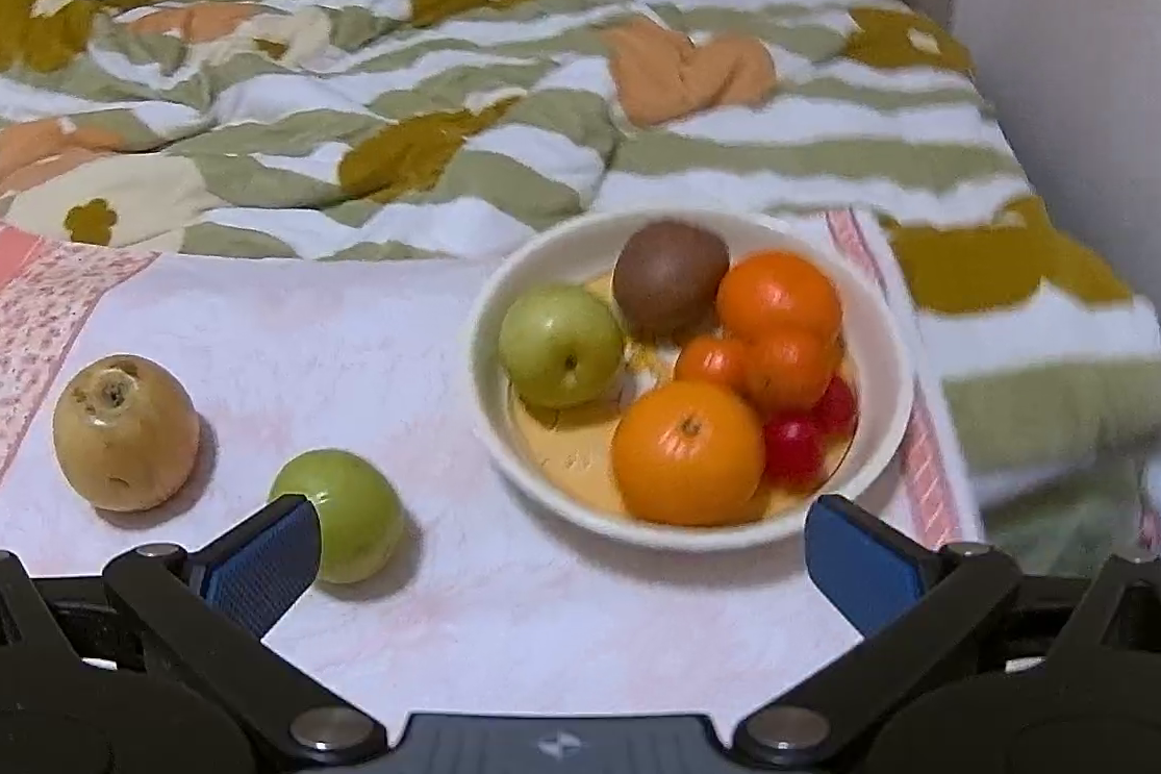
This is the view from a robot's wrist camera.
Question: If you nudge a selection box from the brown kiwi to the green apple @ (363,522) on this image using arrow keys, do you press right or left?
Answer: Left

Question: Measuring in pixels up from the bottom edge of the photo, is the brown kiwi at a greater height than the green apple?
Answer: Yes

Question: A curtain drawn across the picture starting from the left side would cover which first, the brown kiwi or the green apple?
Answer: The green apple

